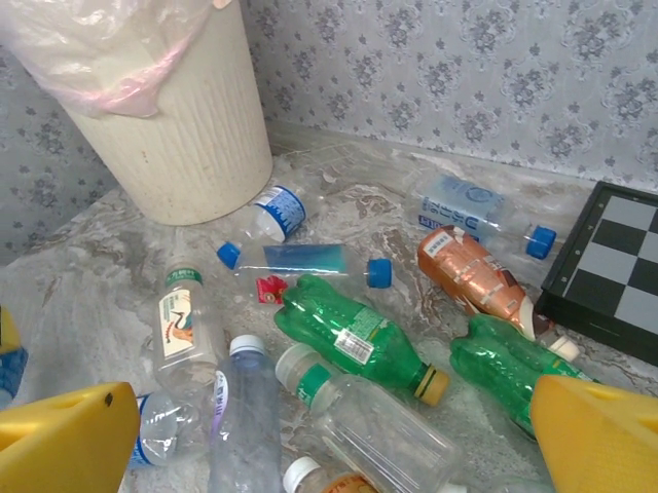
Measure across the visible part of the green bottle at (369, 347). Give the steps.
Physical span ≈ 16.0 cm
Opposite edges: (284, 293), (442, 393)
Span in the image = √((442 − 284)² + (393 − 293)²) = 187 px
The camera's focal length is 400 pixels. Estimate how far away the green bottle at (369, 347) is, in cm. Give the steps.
Distance = focal length × physical span / span in the image = 400 × 16.0 / 187 = 34.2 cm
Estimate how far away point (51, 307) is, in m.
0.496
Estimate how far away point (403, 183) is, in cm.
56.4
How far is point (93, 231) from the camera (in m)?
0.595
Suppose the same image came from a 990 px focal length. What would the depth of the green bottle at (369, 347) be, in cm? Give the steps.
Distance = focal length × physical span / span in the image = 990 × 16.0 / 187 = 84.7 cm
